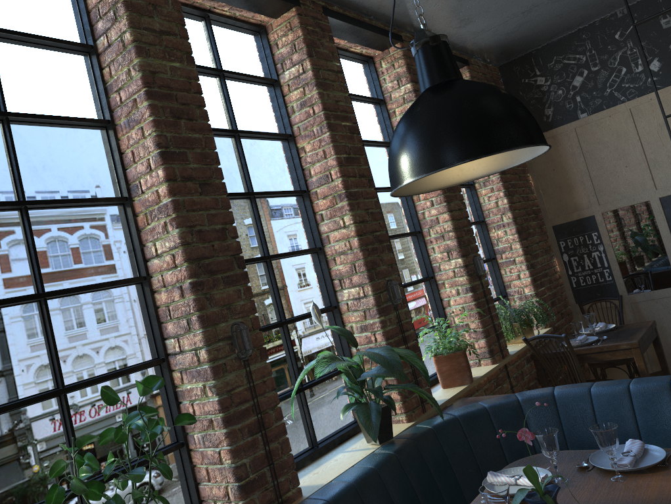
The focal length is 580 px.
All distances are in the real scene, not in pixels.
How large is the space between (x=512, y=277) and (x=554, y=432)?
9.63 feet

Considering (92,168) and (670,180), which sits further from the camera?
(670,180)

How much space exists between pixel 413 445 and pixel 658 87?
4.06 meters

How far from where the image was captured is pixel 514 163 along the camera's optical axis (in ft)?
7.00

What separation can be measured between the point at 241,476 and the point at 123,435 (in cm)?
54

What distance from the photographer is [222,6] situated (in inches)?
120

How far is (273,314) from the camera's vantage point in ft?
9.60

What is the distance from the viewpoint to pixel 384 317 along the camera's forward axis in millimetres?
3206

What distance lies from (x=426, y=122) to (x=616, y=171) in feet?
13.9

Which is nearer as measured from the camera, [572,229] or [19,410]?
[19,410]

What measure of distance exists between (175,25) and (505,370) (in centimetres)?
317

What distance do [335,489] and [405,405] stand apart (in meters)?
0.86

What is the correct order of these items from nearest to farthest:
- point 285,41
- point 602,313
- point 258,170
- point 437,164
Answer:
point 437,164
point 258,170
point 285,41
point 602,313

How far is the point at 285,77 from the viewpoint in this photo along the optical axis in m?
3.35

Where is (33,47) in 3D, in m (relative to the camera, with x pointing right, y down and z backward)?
(-1.21, -0.82, -2.20)

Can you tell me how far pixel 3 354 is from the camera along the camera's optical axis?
6.07ft

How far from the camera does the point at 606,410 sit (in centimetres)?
291

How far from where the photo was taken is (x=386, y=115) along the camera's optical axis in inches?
172

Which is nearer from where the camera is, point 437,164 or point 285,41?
point 437,164

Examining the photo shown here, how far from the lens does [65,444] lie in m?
1.95

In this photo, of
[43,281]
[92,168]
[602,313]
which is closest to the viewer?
[43,281]

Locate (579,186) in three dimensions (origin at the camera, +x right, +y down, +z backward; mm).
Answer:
(2247, -610, -5594)

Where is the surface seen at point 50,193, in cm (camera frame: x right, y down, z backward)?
(-109, -22, -211)
